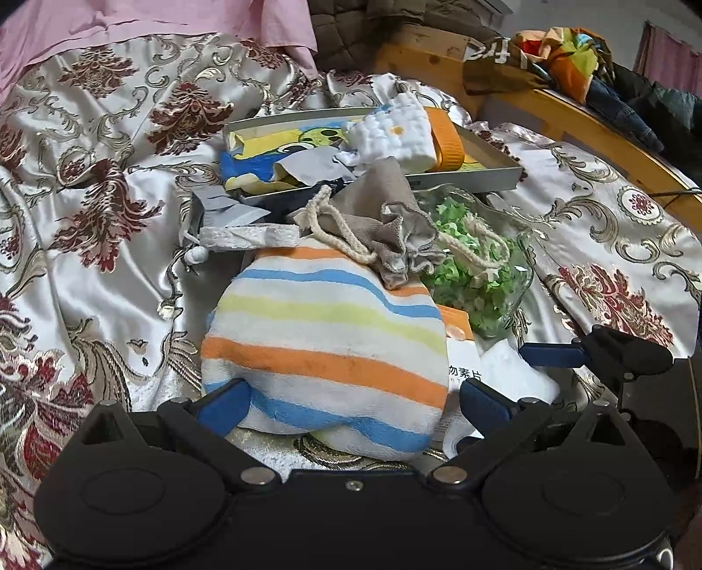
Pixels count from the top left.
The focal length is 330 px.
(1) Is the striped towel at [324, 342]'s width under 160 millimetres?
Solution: yes
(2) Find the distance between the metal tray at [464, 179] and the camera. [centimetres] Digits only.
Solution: 34.7
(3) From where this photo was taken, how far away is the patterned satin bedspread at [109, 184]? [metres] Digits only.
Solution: 0.239
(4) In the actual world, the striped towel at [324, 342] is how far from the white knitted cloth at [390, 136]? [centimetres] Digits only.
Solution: 30.5
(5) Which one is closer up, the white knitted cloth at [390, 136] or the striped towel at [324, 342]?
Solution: striped towel
